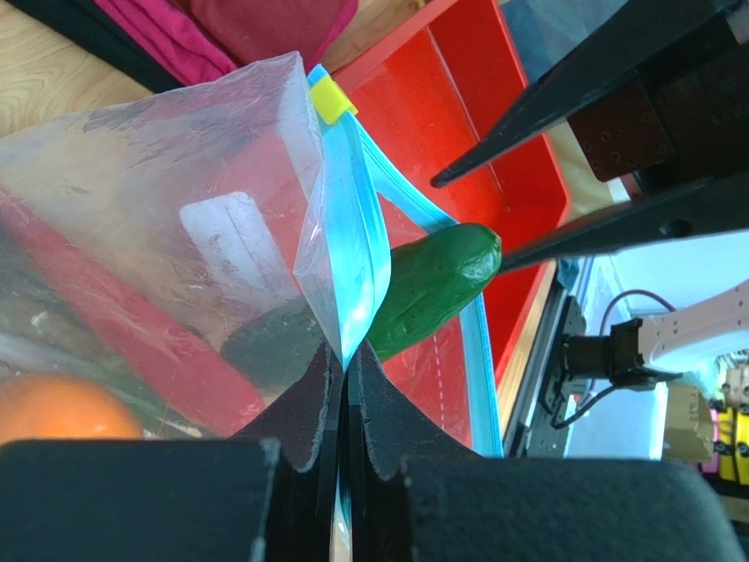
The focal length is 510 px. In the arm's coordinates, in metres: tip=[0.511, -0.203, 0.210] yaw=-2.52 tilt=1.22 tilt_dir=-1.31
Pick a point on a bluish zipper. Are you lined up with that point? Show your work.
Bluish zipper: pixel (358, 245)
Where the gripper would land if lowered straight down: (108, 366)
Gap right in the picture ≈ -0.011 m, ignoring height (the point only appears right of the landing spot because of the viewpoint)
Gap up in the picture ≈ 0.026 m
Picture right, in the arm's axes = (cos(yaw), sin(yaw)) = (cos(-2.52), sin(-2.52)) = (-0.813, -0.582)
Picture up, in the arm's axes = (-sin(yaw), cos(yaw)) = (0.582, -0.813)
Move = gap right · picture right + gap up · picture up = -0.011 · (-0.813, -0.582) + 0.026 · (0.582, -0.813) = (0.024, -0.015) m
New position = tip + move = (0.511, -0.203) + (0.024, -0.015) = (0.535, -0.218) m
Distance to move = √(0.024² + (-0.015)²) = 0.028 m
Lined up (within 0.02 m)? 0.028 ≥ 0.02, so no
